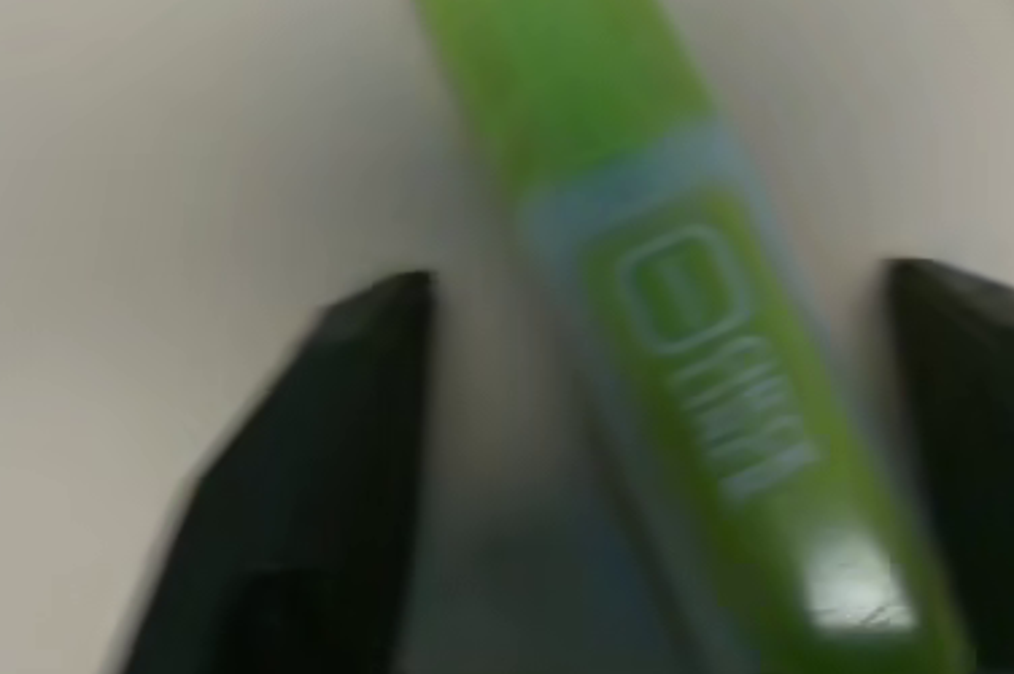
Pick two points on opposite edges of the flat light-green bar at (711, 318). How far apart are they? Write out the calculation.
Real size ~ 2.5 cm
Opposite edges: (582, 374), (795, 283)
Size in the image = sqrt((795 - 582)**2 + (374 - 283)**2) = 232 px
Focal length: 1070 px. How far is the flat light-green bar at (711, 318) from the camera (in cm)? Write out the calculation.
Distance = focal length * real size / size in the image = 1070 * 2.5 / 232 = 11.5 cm
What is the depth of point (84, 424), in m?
0.120
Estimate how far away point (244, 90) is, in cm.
12.5
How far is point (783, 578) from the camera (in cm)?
10.1
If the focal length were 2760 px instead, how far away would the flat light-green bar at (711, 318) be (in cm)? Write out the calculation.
Distance = focal length * real size / size in the image = 2760 * 2.5 / 232 = 29.7 cm
